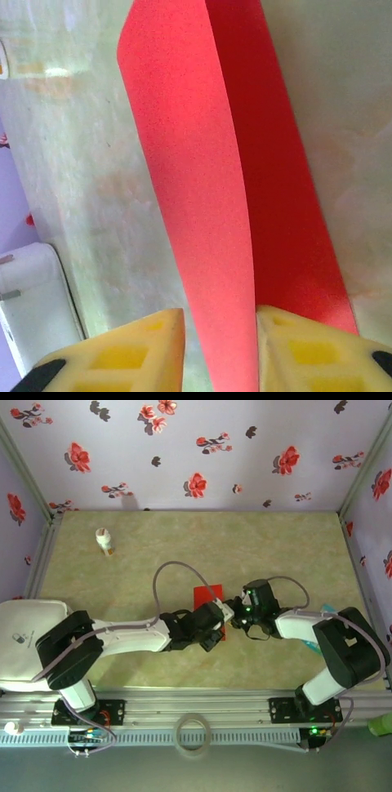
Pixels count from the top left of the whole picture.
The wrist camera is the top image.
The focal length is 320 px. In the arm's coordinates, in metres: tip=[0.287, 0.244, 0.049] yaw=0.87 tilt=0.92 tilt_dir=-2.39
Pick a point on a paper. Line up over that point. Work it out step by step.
Paper: pixel (193, 162)
Where the gripper would land: (274, 288)
Error right in the image ≈ -0.052 m
Error up in the image ≈ 0.033 m
Image right, in the arm's axes = (cos(yaw), sin(yaw)) = (cos(0.87), sin(0.87)) = (0.645, 0.764)
Image up, in the arm's axes = (-sin(yaw), cos(yaw)) = (-0.764, 0.645)
Move = error right * image right + error up * image up = -0.052 * (0.645, 0.764) + 0.033 * (-0.764, 0.645) = (-0.059, -0.018) m
Goal = tip + move = (0.287, 0.244) + (-0.059, -0.018) = (0.228, 0.226) m
Length of the move = sqrt((-0.059)^2 + (-0.018)^2) = 0.062 m
Lined up already (within 0.02 m)? 0.062 >= 0.02, so no
